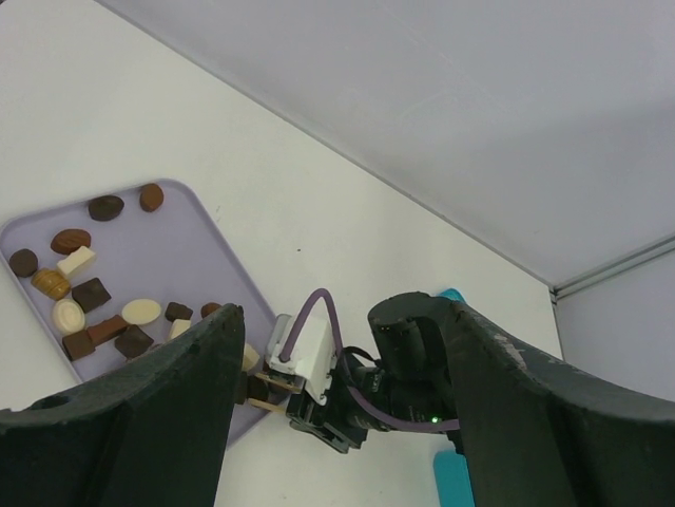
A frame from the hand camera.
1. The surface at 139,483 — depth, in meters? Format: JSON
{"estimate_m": 0.07}
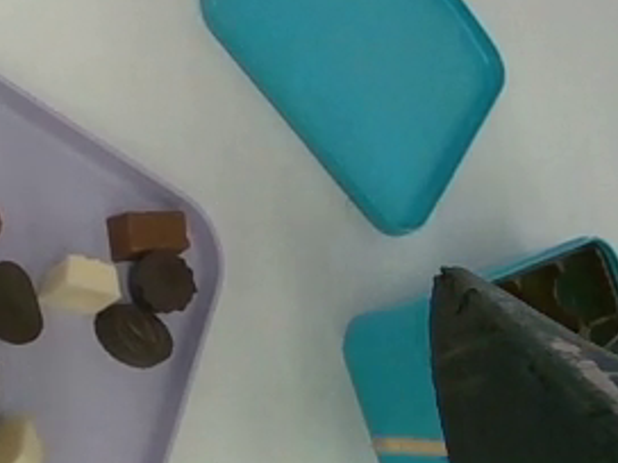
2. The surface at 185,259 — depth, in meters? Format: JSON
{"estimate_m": 0.47}
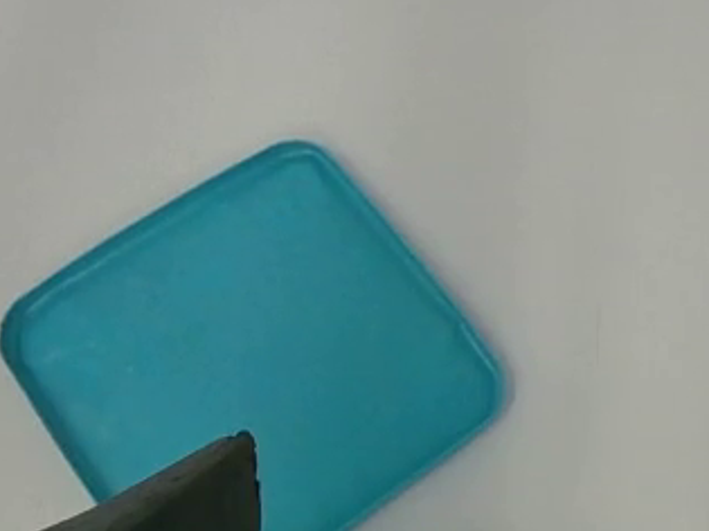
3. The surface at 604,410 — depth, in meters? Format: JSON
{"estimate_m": 0.46}
